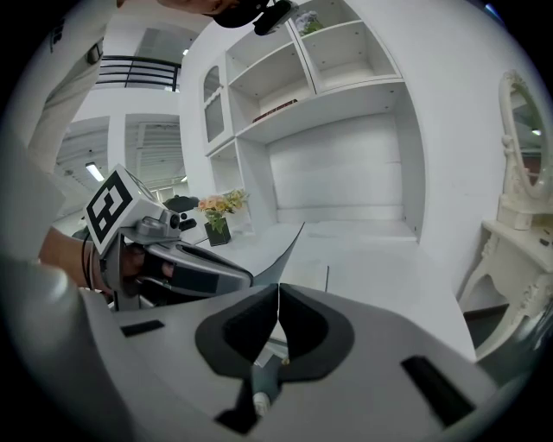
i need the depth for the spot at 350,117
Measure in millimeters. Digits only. 476
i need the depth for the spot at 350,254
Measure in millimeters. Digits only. 365
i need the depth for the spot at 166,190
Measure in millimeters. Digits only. 3770
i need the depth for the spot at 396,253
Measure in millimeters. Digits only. 304
